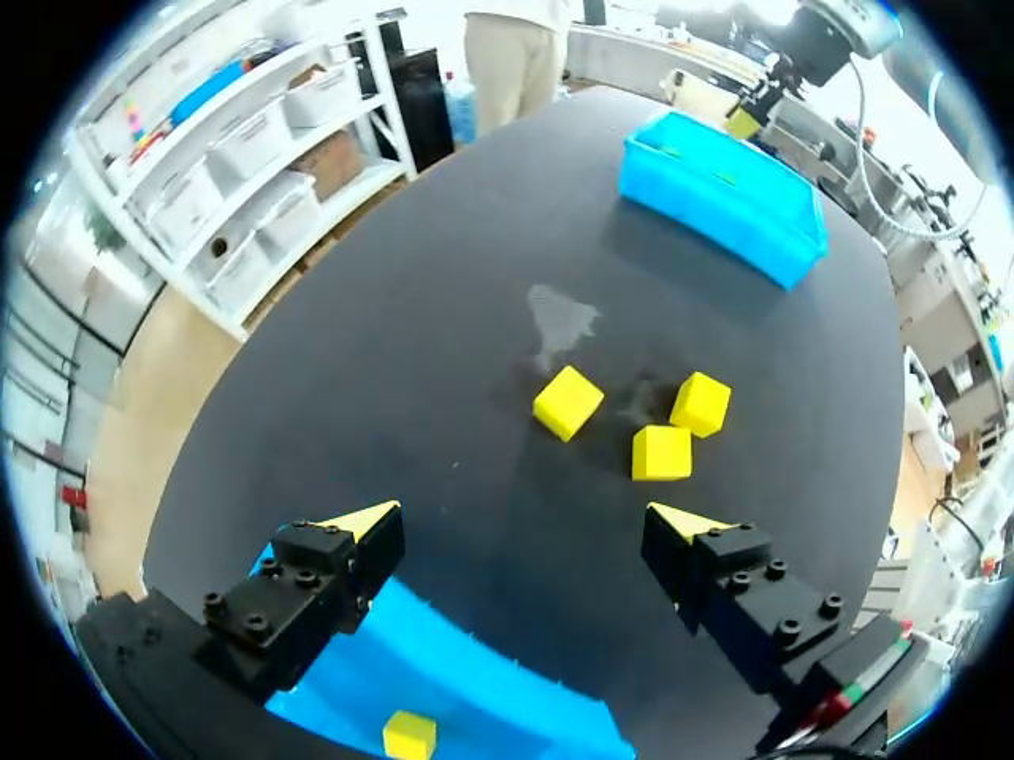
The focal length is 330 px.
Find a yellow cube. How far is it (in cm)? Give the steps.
Pixel: (564, 404)
Edges: (546, 385), (587, 420)
Size in the image = √((587 − 546)² + (420 − 385)²) = 54 px
True size ≈ 3.2 cm
Distance from the camera = focal length × true size / size in the image = 330 × 3.2 / 54 = 19.6 cm
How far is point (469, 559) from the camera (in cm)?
19.0
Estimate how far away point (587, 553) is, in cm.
19.0
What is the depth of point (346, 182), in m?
1.187
